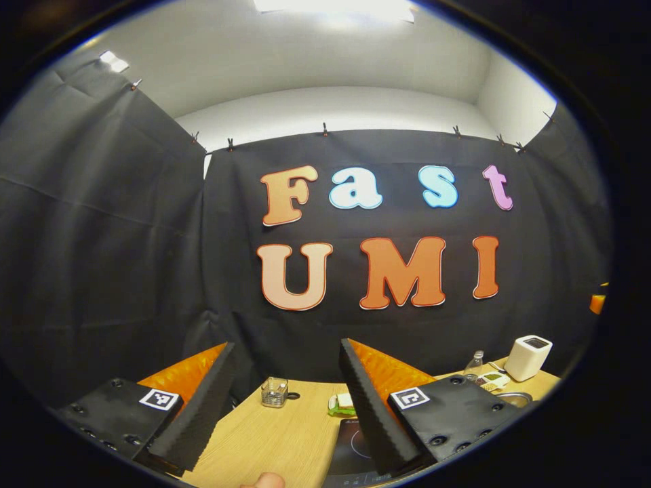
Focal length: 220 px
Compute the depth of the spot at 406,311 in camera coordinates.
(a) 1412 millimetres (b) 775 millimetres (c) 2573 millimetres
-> (b) 775 millimetres
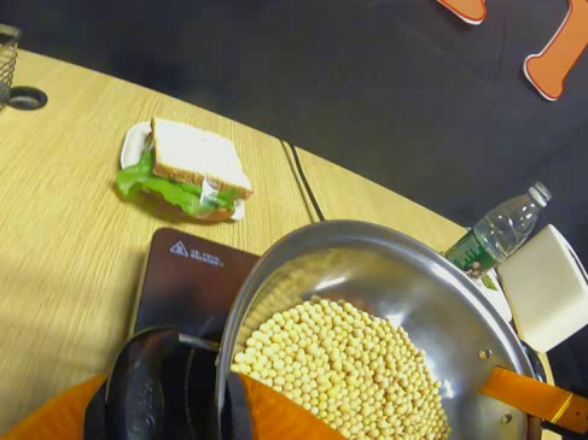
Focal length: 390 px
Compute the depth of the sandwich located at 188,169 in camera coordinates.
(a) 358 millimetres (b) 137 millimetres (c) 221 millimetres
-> (a) 358 millimetres
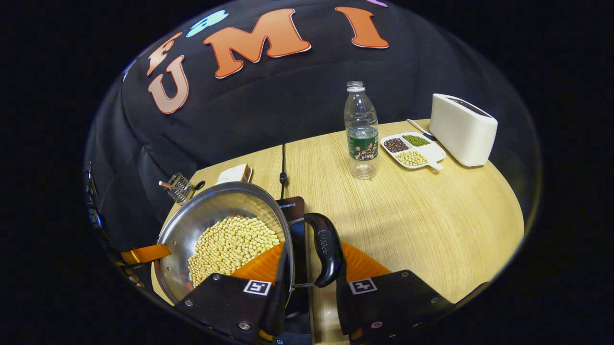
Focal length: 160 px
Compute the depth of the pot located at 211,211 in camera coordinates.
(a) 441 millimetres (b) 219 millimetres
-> (b) 219 millimetres
